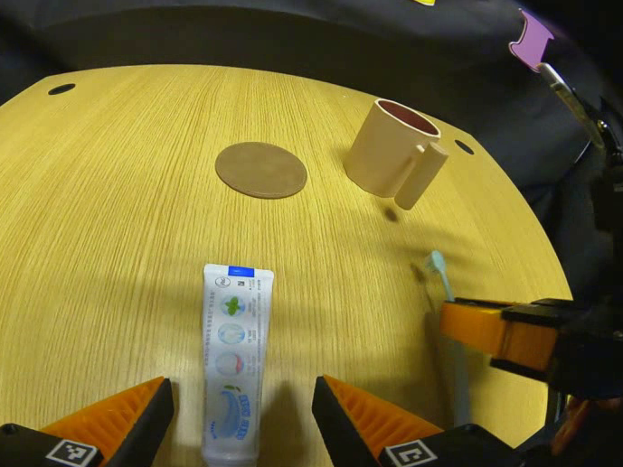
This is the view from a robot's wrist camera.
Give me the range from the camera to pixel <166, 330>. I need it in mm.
about 186 mm
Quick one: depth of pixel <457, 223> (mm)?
about 411 mm
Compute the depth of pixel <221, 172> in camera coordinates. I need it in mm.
about 313 mm
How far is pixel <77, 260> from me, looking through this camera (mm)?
about 190 mm
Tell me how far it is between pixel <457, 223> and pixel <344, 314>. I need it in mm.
about 277 mm
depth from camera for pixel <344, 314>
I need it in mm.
about 248 mm
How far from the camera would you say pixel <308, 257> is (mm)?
about 273 mm
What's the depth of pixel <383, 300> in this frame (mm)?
about 272 mm
